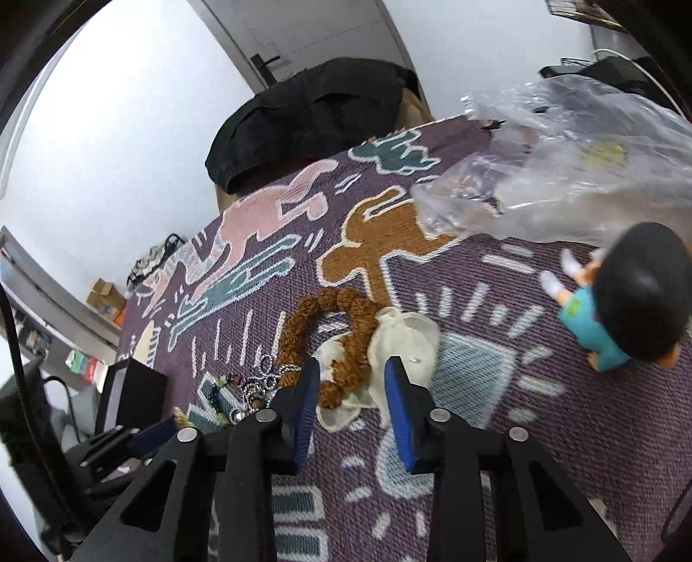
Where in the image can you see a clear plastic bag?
(562, 173)

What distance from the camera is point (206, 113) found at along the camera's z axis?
1097mm

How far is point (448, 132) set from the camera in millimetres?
294

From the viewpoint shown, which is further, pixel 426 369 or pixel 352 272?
pixel 352 272

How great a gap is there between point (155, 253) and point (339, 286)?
6.210 ft

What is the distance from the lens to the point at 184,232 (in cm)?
164.1

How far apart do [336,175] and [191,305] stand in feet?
0.90

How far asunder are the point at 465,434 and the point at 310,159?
56.2 cm

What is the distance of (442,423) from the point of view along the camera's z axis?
0.07 metres

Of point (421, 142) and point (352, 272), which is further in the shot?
point (421, 142)

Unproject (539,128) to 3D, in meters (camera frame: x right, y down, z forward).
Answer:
(0.160, -0.143, 0.148)

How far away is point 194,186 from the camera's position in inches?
55.88

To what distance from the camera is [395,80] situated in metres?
0.40

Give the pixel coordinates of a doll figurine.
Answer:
(623, 303)

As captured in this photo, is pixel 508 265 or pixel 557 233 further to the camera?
pixel 508 265

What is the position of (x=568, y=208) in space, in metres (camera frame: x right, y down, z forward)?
(0.117, -0.048, 0.101)

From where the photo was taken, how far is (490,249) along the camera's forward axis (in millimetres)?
185

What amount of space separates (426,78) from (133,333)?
167.3 cm

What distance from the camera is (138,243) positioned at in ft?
5.16
